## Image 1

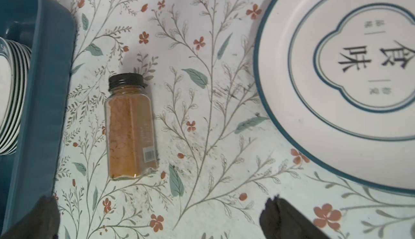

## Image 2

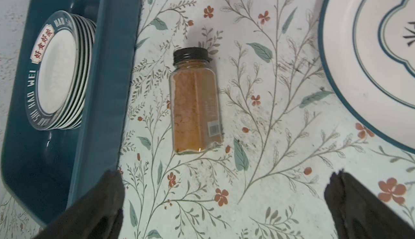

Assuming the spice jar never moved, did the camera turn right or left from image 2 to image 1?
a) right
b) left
a) right
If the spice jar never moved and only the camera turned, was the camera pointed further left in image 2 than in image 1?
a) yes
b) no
a) yes
